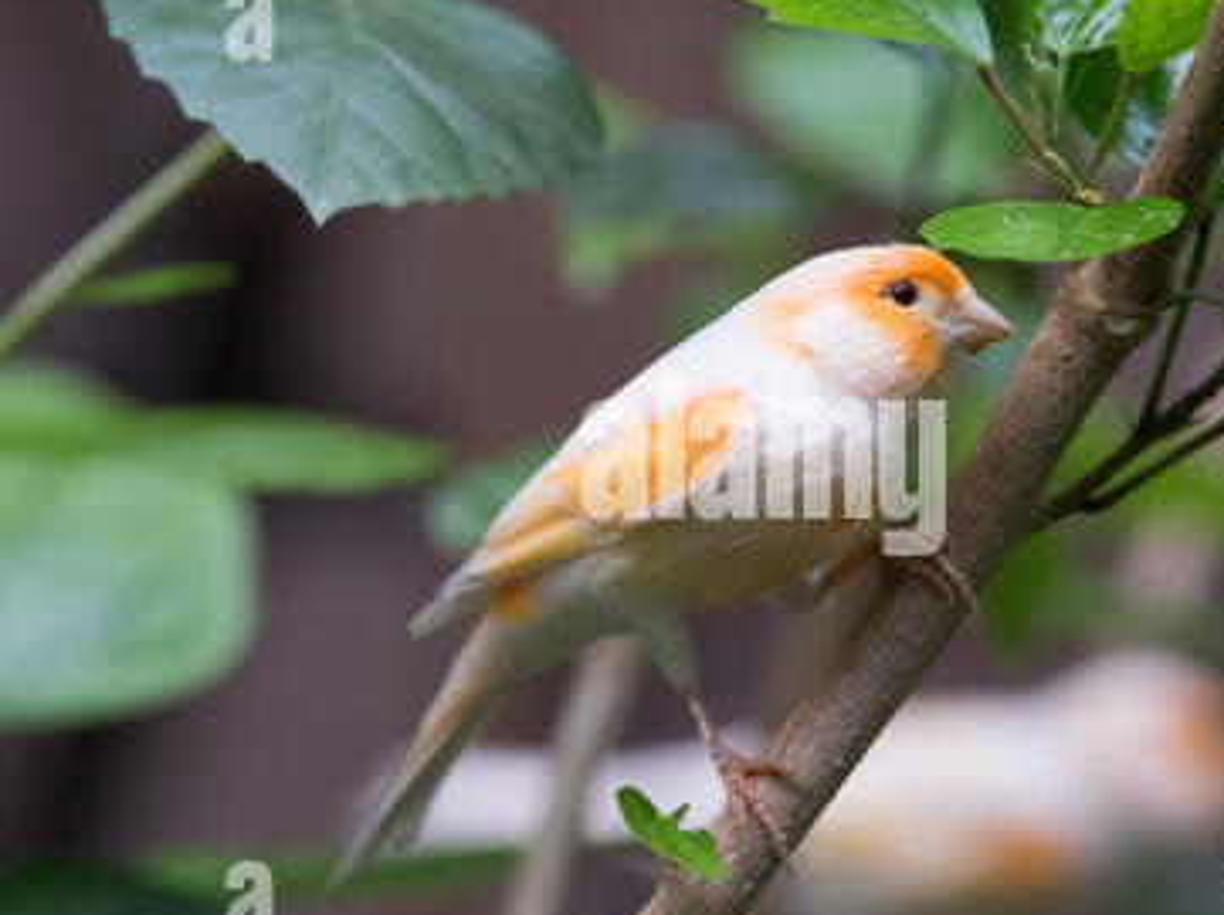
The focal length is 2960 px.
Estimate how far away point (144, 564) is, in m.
0.565
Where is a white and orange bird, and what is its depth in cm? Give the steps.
Location: (662, 543)
Edges: (337, 876), (940, 259)
Size in the image = sqrt((940 - 337)^2 + (876 - 259)^2) = 863 px
Real size ≈ 11.0 cm
Depth = focal length * real size / size in the image = 2960 * 11.0 / 863 = 37.7 cm
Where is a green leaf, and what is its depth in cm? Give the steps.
Location: (272, 449)
Edges: (110, 442), (439, 462)
Size in the image = sqrt((439 - 110)^2 + (462 - 442)^2) = 330 px
Real size ≈ 7.0 cm
Depth = focal length * real size / size in the image = 2960 * 7.0 / 330 = 62.8 cm
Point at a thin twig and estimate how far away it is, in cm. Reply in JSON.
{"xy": [564, 804], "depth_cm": 56.6}
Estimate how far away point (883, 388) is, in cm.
37.5
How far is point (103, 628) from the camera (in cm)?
56.1
